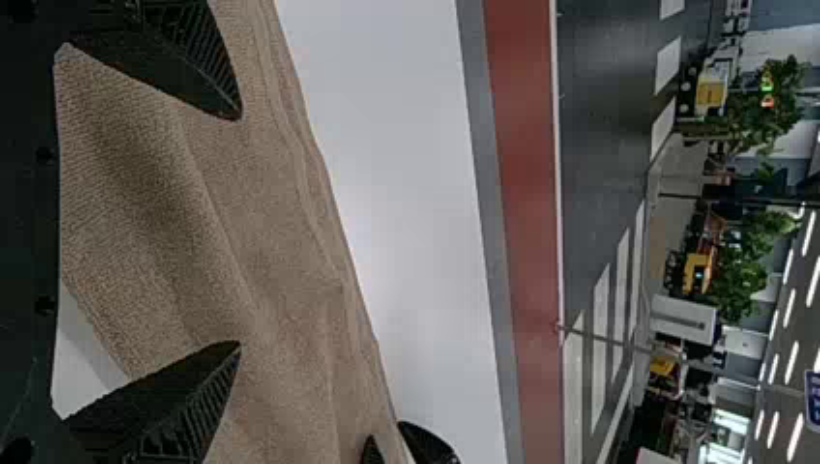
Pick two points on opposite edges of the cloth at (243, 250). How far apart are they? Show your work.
Actual size ≈ 16.0 cm
Endpoints: (77, 300), (339, 223)
Size in pixels = √((339 - 77)² + (300 - 223)²) = 273 px
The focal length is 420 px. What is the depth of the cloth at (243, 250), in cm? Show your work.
Depth = focal length × actual size / size in pixels = 420 × 16.0 / 273 = 24.6 cm
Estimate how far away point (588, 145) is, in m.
3.559
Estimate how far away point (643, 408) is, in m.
8.185
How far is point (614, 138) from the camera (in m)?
4.179
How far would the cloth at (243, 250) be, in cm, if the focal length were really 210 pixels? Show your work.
Depth = focal length × actual size / size in pixels = 210 × 16.0 / 273 = 12.3 cm
